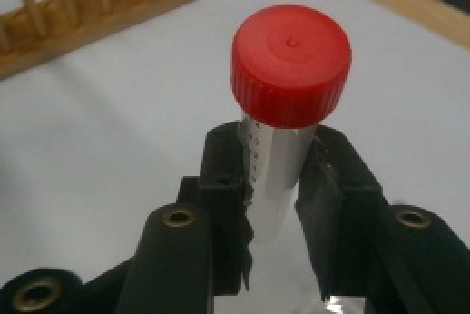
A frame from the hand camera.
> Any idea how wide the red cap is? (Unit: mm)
Approximately 16 millimeters.
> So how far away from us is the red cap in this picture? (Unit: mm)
Its depth is about 54 millimeters.
